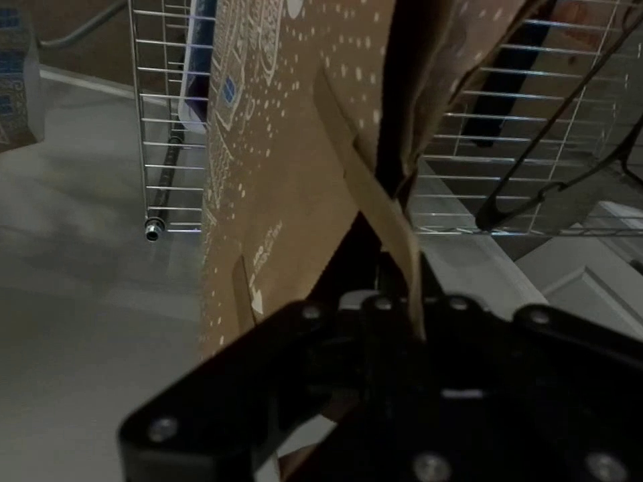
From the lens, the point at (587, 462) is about 2.8 inches away.
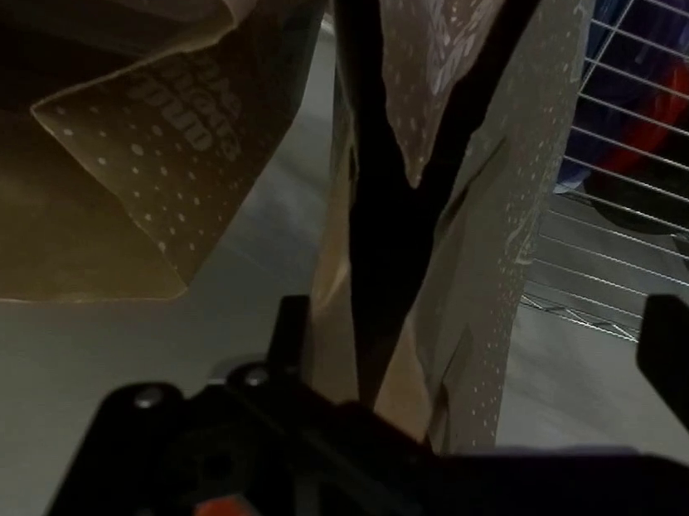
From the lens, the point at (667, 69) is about 26.2 inches away.
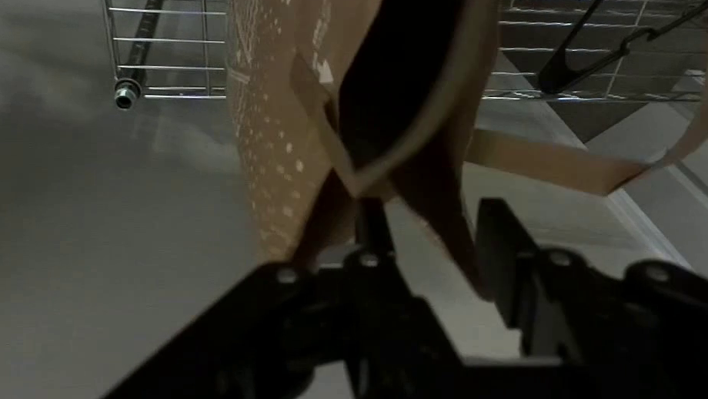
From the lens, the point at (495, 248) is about 6.1 inches away.
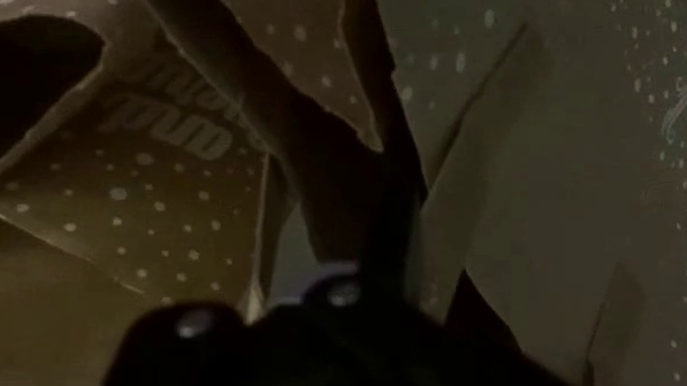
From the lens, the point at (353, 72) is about 7.9 inches away.
